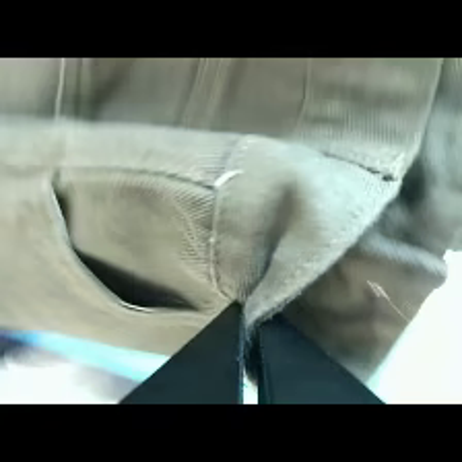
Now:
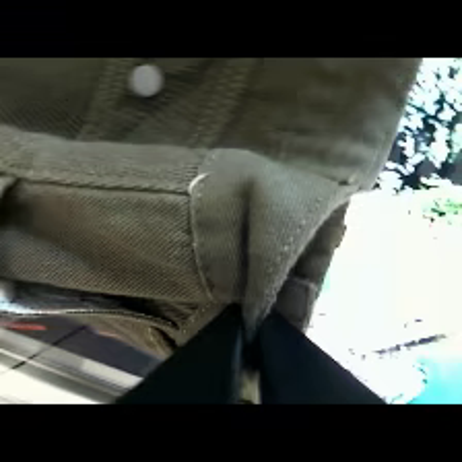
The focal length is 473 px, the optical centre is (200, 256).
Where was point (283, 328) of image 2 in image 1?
on the gripper
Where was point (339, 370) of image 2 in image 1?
on the gripper
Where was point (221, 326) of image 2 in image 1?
on the gripper
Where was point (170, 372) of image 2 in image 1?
on the gripper
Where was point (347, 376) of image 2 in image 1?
on the gripper
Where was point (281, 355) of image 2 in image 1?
on the gripper
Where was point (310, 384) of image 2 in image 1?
on the gripper
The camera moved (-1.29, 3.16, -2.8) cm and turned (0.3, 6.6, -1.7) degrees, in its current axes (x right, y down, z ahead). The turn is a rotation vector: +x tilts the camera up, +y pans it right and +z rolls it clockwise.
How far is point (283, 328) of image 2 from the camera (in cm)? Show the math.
In image 1: it moves with the camera, so can't triangulate
Depth ≈ 13.8 cm
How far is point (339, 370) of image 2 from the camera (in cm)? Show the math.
In image 1: it moves with the camera, so can't triangulate
Depth ≈ 11.2 cm
